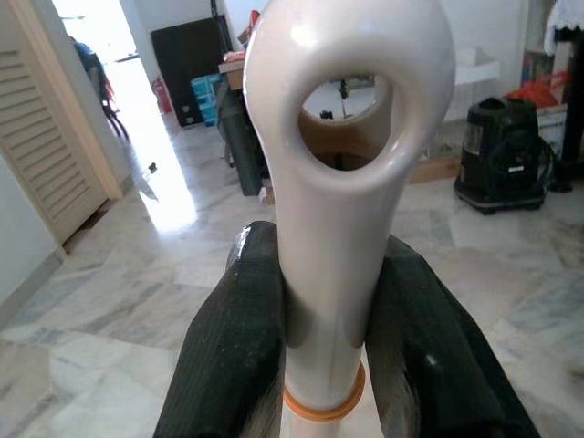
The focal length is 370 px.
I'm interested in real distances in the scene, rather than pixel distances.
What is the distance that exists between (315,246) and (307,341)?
0.093 ft

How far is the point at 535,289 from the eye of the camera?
106.5 centimetres

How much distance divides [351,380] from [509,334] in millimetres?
1051

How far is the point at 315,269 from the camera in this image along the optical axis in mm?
68

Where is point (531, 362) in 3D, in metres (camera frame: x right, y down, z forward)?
(0.570, 0.354, 0.899)

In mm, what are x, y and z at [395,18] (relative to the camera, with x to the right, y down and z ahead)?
(19, -39, 73)

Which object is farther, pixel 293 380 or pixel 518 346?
pixel 518 346

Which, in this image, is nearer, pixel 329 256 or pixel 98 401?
pixel 329 256

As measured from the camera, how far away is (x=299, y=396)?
10.1 centimetres

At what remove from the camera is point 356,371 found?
99mm

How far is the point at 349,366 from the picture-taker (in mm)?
93

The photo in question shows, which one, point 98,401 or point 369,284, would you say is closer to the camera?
point 369,284

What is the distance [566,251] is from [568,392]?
49.9 centimetres

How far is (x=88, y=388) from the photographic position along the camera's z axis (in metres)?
1.083

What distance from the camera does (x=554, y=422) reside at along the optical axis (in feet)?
2.671

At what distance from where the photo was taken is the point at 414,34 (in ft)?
0.246

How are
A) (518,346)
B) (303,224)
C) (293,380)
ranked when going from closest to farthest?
(303,224) → (293,380) → (518,346)

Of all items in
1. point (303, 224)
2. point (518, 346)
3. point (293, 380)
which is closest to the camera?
point (303, 224)

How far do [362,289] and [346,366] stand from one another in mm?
30

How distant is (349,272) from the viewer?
0.225 feet

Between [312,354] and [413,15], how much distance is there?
7.6cm

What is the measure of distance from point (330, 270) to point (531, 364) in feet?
3.474

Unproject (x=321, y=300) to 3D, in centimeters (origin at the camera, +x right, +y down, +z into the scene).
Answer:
(0.5, 1.6, 7.3)
